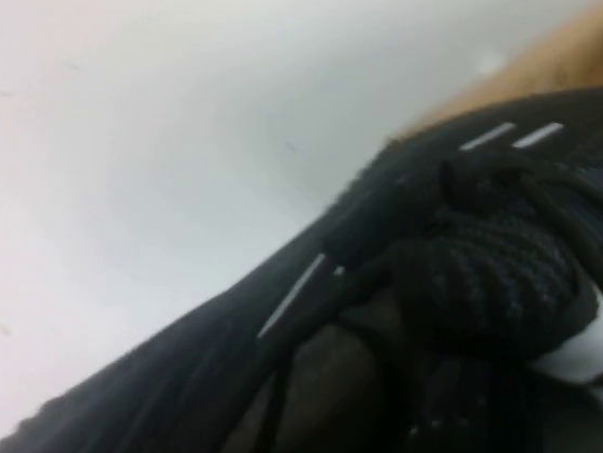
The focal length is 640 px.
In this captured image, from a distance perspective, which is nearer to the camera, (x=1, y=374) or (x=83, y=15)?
(x=1, y=374)

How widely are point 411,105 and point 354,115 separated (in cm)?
4.6

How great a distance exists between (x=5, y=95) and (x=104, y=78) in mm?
70

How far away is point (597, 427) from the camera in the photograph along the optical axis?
0.076m

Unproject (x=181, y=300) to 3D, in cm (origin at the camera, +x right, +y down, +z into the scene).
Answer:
(-7.8, 4.8, 41.8)

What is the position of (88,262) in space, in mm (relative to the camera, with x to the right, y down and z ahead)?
(-139, 23, 425)

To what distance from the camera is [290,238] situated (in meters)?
0.443

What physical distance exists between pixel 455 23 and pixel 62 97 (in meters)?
0.312

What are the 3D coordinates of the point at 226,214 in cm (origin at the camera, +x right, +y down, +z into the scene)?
(-5.2, -0.8, 44.7)

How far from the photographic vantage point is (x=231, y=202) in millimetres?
451

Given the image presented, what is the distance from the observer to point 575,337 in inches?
3.73

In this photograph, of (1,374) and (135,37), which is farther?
(135,37)

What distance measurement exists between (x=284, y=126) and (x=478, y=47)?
6.90 inches

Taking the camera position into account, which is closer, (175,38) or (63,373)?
(63,373)

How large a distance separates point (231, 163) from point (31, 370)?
18.9 centimetres

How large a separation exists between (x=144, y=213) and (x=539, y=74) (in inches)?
10.49

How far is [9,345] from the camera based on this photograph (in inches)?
15.66

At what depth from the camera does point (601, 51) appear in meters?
0.430

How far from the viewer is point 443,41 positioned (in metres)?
0.526

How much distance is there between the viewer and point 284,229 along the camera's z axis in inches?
17.53

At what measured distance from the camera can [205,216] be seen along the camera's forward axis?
1.459 ft
